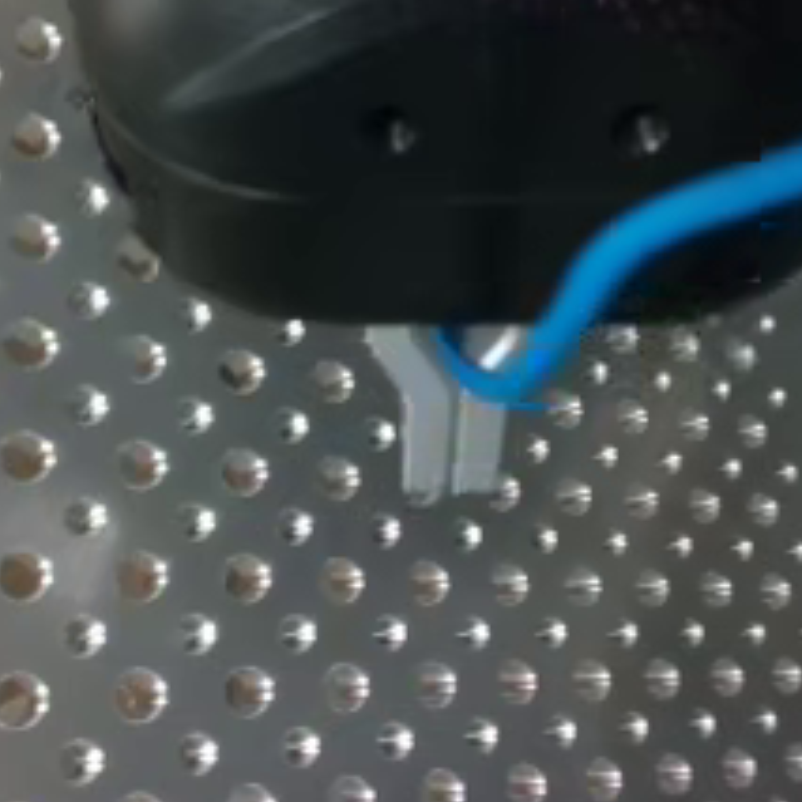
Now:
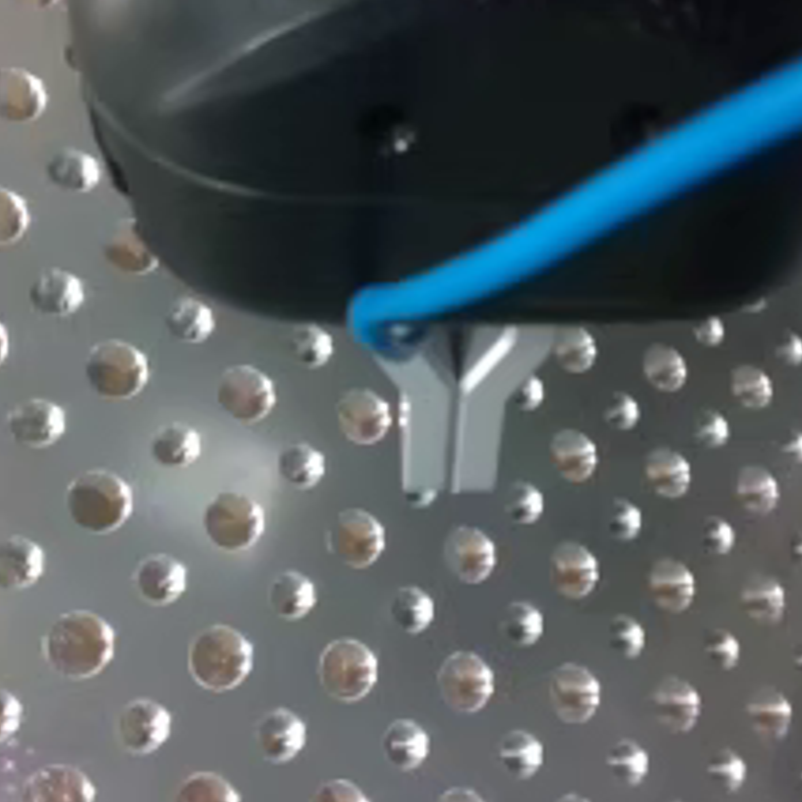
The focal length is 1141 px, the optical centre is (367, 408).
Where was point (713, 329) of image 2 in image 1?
hidden
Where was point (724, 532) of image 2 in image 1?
[473, 531]
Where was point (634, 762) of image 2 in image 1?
[400, 742]
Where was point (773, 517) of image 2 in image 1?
[516, 513]
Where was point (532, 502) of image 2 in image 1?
[300, 525]
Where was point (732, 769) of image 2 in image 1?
[486, 737]
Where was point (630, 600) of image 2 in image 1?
[392, 601]
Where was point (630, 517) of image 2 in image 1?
[389, 528]
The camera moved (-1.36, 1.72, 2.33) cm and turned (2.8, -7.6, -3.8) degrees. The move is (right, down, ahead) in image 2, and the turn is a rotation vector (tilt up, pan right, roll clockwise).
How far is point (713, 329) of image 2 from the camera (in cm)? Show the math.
In image 1: hidden, so can't triangulate
Depth: about 22.0 cm
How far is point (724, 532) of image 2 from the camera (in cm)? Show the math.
In image 1: (473, 531)
Lens distortion: small
Without the rotation = (473, 531) rotated by (-2.8, 7.6, 3.8) degrees = (619, 603)
Disparity in x = 619 - 724 = -105 px
Pixels from centre = 619 - 367 = 252 px
Depth = (focal length * move right - pixels from centre * move ahead) / disparity = (1141 * (-1.36) - 252 * 2.33) / (-105) = (-1551.76 - 587.16) / (-105) = -2138.92 / (-105) = 20.4 cm
